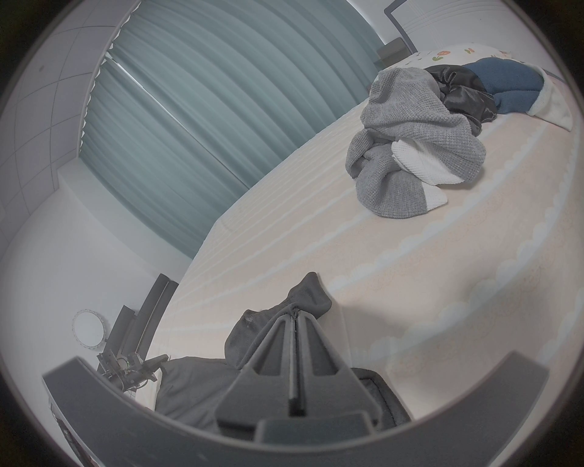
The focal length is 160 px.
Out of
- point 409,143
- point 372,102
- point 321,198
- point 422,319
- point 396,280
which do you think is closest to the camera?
point 422,319

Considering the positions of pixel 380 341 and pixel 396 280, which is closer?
pixel 380 341

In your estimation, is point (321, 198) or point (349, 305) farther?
point (321, 198)

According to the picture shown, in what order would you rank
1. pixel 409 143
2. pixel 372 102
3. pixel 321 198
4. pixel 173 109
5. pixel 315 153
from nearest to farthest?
pixel 409 143 → pixel 372 102 → pixel 321 198 → pixel 315 153 → pixel 173 109

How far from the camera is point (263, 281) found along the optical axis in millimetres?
269

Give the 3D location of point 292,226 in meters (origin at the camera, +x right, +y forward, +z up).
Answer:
(0.000, 0.327, 0.015)

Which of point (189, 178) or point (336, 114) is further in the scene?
point (189, 178)

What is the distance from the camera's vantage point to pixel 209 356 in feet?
0.746

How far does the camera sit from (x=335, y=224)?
23.6 cm

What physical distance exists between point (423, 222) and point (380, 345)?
0.421ft

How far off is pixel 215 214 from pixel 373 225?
180.8 cm

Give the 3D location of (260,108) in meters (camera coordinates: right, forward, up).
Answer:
(-0.246, 1.021, 0.978)

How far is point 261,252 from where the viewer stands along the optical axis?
34.9 cm

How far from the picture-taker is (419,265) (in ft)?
0.386

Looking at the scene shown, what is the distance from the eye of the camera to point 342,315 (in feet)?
0.461

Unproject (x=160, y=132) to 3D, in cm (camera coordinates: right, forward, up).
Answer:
(-125.1, 105.2, 95.8)

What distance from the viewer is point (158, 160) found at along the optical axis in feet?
4.036

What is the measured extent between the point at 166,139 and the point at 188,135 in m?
0.252

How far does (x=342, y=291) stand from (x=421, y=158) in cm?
18.4

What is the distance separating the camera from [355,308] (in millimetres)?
137

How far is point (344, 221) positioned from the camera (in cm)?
22.6

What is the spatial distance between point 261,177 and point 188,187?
0.823 meters

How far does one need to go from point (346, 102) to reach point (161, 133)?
65.76 inches
